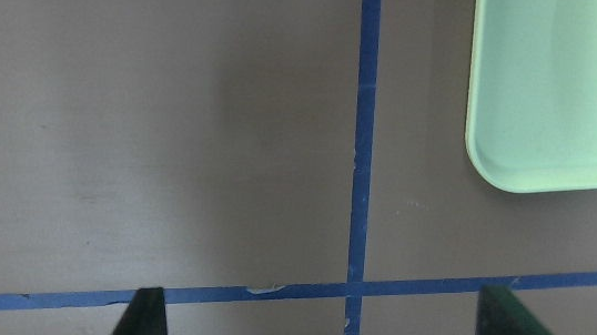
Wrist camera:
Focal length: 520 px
Measured at the fingertips, my distance to the tray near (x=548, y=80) is 20.0 cm.
